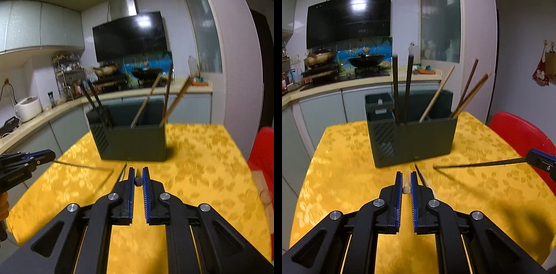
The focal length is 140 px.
The depth of the yellow floral cloth near (353,170) is 0.311 m.
The depth of point (297,111) is 0.746 m.
The depth of the red chair near (523,139) is 0.700 m.
The depth of point (501,158) is 0.379 m.
The depth of point (500,102) is 2.014 m.
The depth of point (515,100) is 1.713 m.
In this image, the depth of point (492,43) is roughly 0.725 m.
